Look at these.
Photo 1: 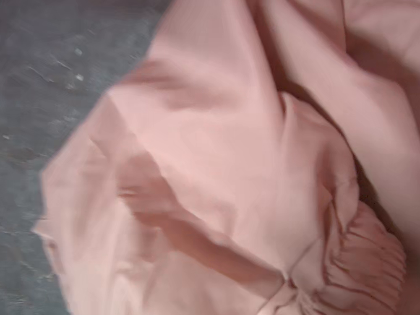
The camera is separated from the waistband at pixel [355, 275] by 0.111 m.
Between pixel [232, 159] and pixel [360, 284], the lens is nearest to pixel [360, 284].
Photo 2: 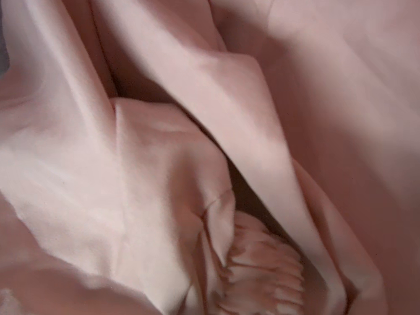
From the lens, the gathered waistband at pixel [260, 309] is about 0.093 m away.
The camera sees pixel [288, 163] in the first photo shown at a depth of 0.126 m.
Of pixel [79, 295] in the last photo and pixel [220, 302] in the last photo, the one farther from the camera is pixel [79, 295] in the last photo.
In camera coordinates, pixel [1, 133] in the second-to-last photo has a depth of 0.384 m.
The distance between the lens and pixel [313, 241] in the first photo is 0.116 m.
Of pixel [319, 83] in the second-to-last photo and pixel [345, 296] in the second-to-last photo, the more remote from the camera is pixel [319, 83] in the second-to-last photo.
